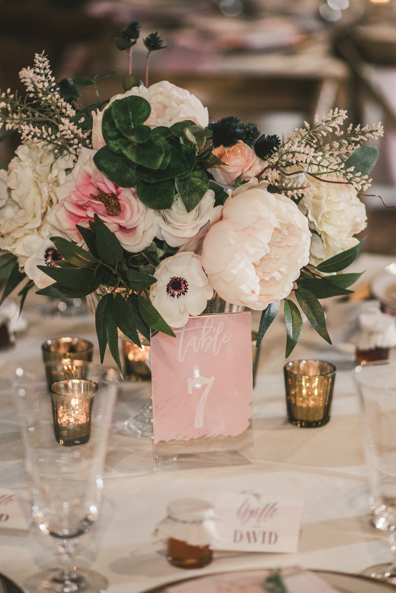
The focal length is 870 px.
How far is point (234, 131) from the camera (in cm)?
81.4
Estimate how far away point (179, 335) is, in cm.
94.5
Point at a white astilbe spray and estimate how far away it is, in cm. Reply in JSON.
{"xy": [318, 154], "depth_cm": 90.7}
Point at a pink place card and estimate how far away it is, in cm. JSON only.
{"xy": [203, 378], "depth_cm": 95.6}
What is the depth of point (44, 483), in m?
0.77
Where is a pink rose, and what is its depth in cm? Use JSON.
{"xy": [102, 204], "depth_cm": 87.2}
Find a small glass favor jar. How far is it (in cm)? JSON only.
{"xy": [188, 532], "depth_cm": 77.8}
